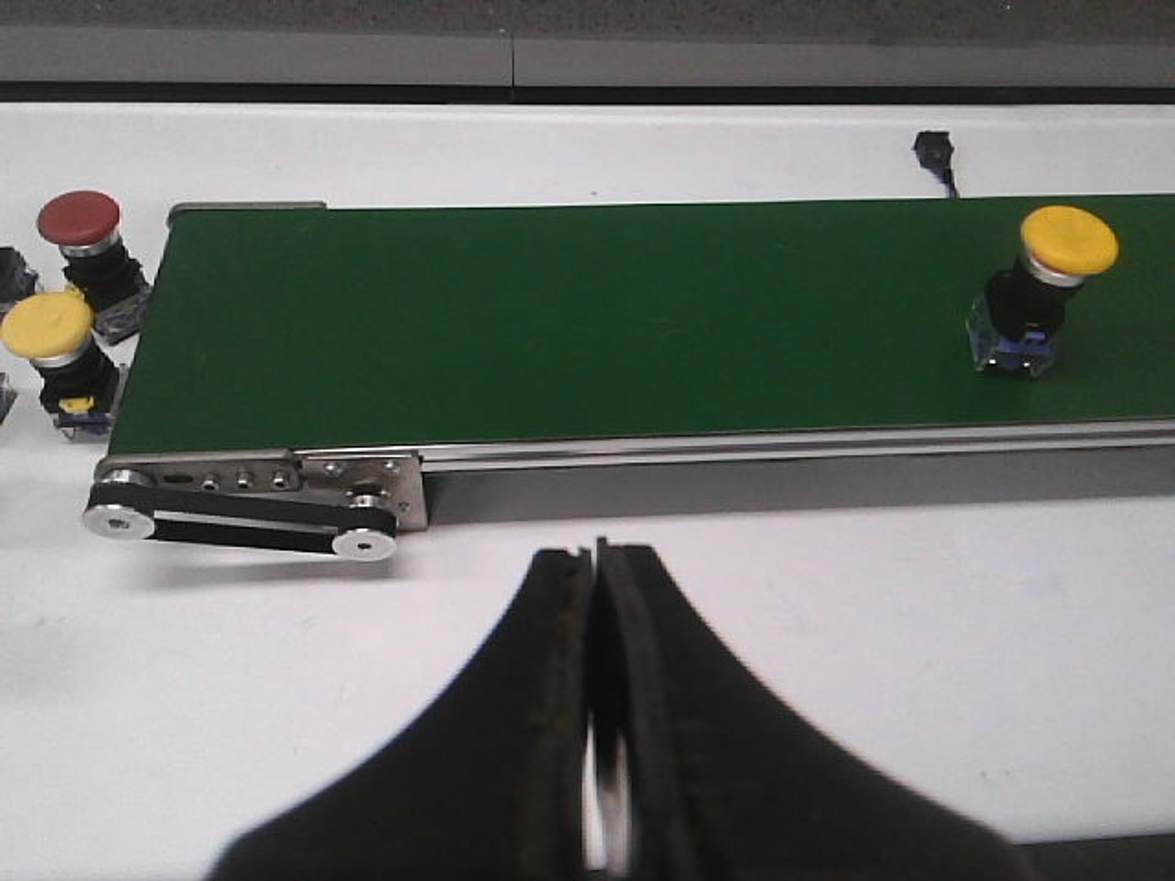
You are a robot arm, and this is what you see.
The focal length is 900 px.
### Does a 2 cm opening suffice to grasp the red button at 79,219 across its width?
no

